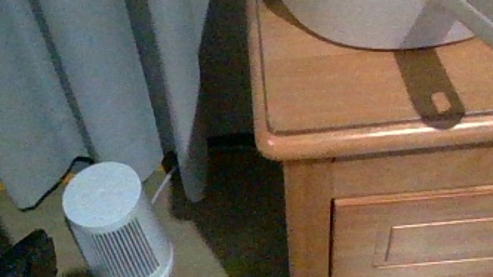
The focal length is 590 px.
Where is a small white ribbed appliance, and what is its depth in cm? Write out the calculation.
Position in the image: (126, 249)
Opposite edges: (80, 249), (153, 214)
Span in the image = sqrt((153 - 80)^2 + (249 - 214)^2) = 81 px
Actual span: about 11.0 cm
Depth = focal length * actual span / span in the image = 590 * 11.0 / 81 = 80.1 cm
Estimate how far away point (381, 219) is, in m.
0.49
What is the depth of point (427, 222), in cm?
49.2
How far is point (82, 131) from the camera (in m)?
0.95
